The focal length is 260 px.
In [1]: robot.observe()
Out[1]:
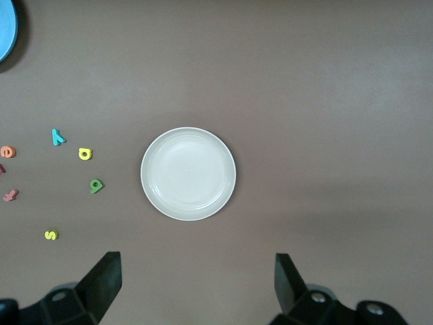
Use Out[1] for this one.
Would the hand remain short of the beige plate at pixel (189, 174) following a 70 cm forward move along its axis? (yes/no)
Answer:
No.
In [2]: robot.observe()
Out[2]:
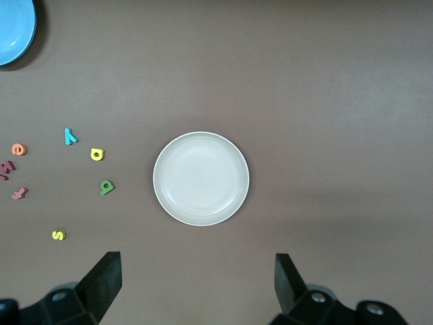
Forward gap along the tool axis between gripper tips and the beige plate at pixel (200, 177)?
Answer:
39.7 cm.
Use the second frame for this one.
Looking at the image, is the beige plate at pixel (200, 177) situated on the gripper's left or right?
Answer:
Left.
